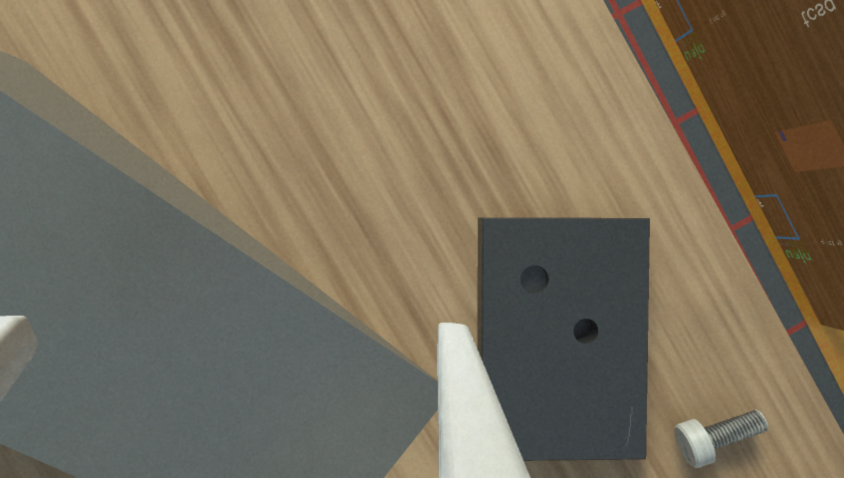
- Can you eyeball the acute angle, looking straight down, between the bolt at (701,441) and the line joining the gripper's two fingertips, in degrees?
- 19 degrees.
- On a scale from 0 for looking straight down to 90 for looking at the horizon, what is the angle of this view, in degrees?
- 3 degrees.
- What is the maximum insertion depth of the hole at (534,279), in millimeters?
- 4 millimeters.
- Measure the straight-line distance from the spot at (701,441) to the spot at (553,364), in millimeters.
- 56 millimeters.
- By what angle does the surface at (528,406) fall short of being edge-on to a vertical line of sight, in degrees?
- 90 degrees.
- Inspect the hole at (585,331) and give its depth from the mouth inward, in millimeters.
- 8 millimeters.
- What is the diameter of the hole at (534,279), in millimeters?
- 10 millimeters.
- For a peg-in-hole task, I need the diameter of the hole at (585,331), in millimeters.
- 8 millimeters.
